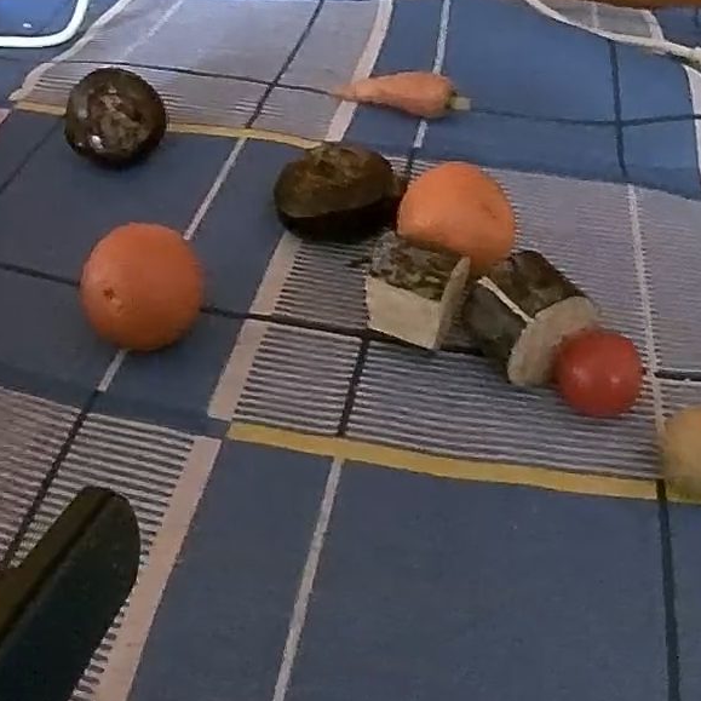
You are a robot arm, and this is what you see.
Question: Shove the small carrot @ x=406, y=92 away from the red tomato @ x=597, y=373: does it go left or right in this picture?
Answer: Left

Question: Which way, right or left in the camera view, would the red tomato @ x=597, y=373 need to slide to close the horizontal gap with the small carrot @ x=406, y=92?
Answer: Left

